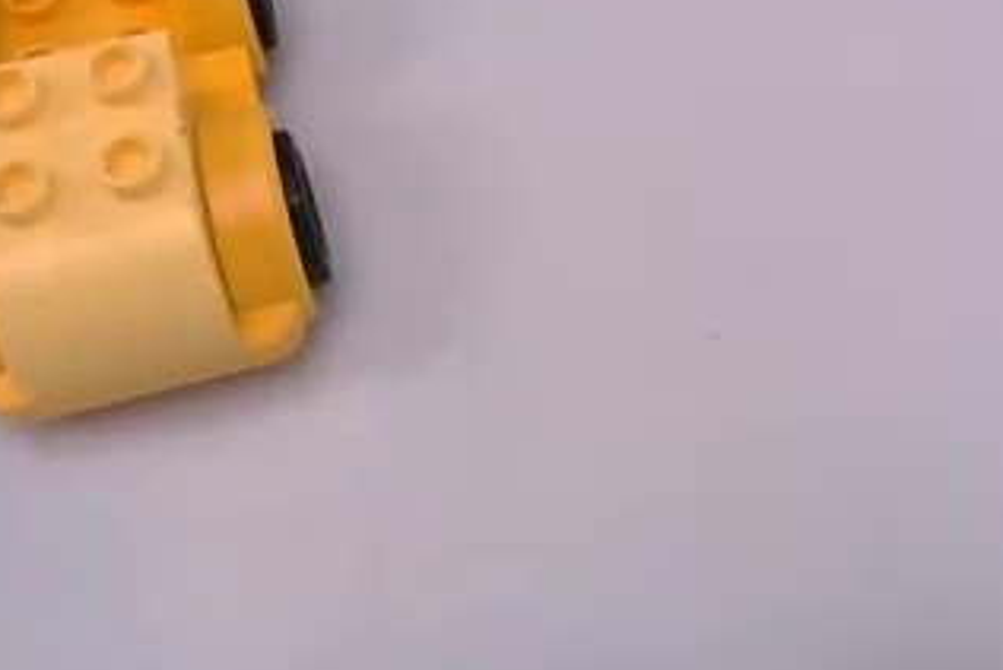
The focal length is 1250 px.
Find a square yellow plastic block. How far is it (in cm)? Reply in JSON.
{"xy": [109, 309], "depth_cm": 17.8}
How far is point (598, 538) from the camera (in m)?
0.196
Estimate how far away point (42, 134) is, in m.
0.182
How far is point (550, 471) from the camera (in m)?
0.201
